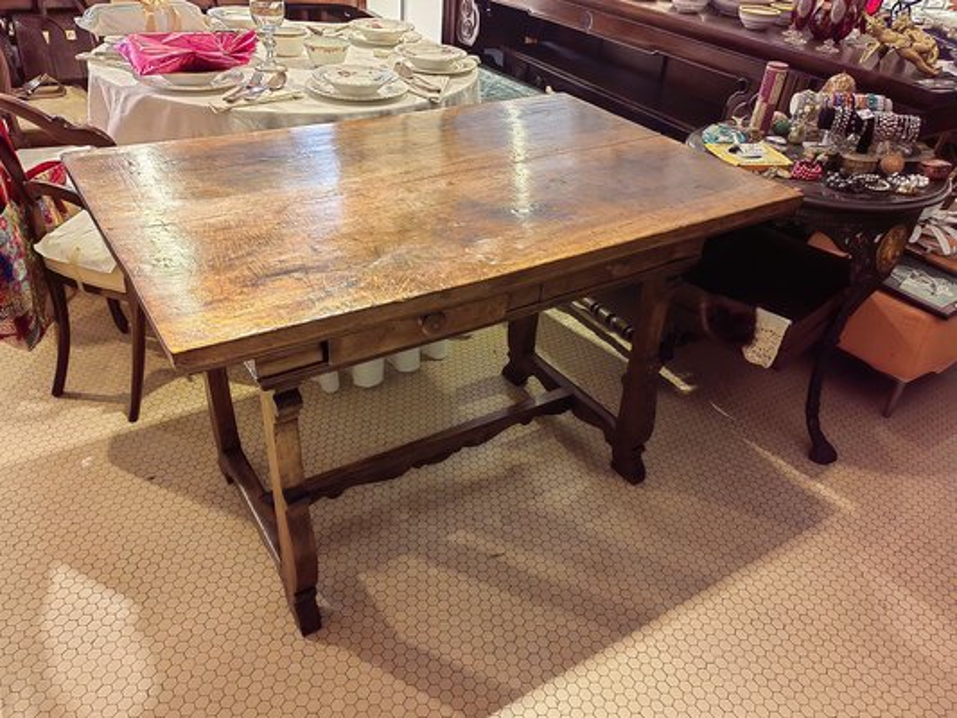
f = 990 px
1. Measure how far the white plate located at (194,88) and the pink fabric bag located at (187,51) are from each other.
136 mm
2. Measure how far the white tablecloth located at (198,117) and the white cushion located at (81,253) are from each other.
425 mm
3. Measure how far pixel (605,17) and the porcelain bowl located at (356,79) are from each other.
1266 mm
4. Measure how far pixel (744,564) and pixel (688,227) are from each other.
846 mm
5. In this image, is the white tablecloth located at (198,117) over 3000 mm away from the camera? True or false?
false
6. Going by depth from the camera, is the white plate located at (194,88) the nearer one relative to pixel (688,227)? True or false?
false
